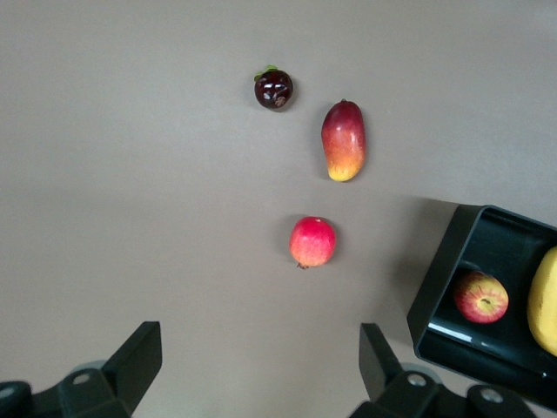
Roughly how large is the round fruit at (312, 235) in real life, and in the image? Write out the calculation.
Real span ≈ 7.9 cm
Endpoints: (312, 217), (312, 266)
Span in pixels = 266 − 217 = 49 px
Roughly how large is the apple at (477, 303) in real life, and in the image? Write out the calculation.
Real span ≈ 7.4 cm
Endpoints: (471, 320), (489, 275)
Span in pixels = √((489 − 471)² + (320 − 275)²) = 48 px
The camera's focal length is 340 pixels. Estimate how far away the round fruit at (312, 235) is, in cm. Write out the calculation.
Depth = focal length × real span ÷ span in pixels = 340 × 7.9 ÷ 49 = 54.8 cm
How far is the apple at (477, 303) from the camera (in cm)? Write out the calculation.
Depth = focal length × real span ÷ span in pixels = 340 × 7.4 ÷ 48 = 52.4 cm
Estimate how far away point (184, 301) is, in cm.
64.5
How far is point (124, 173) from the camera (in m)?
0.626
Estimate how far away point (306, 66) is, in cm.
55.2
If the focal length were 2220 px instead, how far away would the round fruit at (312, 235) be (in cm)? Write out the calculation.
Depth = focal length × real span ÷ span in pixels = 2220 × 7.9 ÷ 49 = 357.9 cm
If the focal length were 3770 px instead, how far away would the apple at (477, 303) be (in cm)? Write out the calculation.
Depth = focal length × real span ÷ span in pixels = 3770 × 7.4 ÷ 48 = 581.2 cm
